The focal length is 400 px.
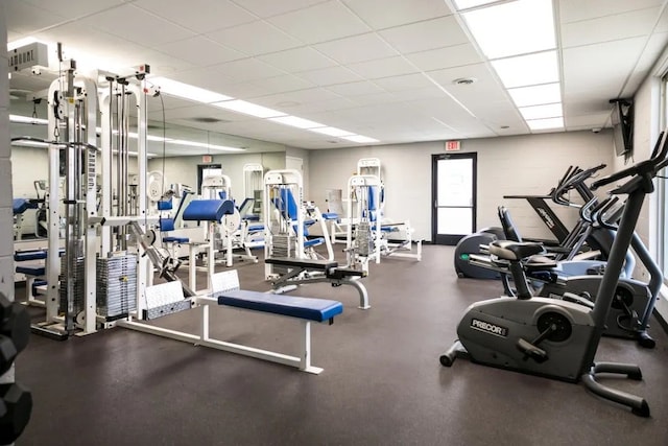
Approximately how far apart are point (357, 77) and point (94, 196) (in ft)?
9.72

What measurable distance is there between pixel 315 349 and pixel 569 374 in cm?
167

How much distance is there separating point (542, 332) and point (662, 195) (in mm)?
2944

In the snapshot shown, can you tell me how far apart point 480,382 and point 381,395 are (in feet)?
2.15

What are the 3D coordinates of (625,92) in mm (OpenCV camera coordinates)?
(3750, -1677, 5172)

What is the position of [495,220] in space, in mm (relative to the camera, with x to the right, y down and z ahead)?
(3623, -47, 9039)

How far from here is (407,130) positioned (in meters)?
8.05

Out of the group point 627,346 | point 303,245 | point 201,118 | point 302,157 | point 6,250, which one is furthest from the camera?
point 302,157

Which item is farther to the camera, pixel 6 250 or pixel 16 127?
pixel 16 127

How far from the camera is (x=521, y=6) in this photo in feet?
9.51

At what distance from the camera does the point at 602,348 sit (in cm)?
306

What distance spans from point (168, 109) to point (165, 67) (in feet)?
6.80

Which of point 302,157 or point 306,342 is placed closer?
point 306,342

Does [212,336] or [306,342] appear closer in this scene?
[306,342]

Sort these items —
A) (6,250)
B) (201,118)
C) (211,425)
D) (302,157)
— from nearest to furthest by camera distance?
(6,250) < (211,425) < (201,118) < (302,157)

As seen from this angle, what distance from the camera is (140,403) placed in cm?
221

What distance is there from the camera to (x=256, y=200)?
9.30 m

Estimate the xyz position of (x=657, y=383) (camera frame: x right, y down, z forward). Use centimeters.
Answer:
(197, 98, 245)

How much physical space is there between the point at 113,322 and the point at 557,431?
135 inches

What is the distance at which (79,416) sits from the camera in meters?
2.08

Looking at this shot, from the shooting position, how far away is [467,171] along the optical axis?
31.0 feet

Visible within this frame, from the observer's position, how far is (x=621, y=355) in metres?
2.91

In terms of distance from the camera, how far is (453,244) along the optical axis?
9586mm
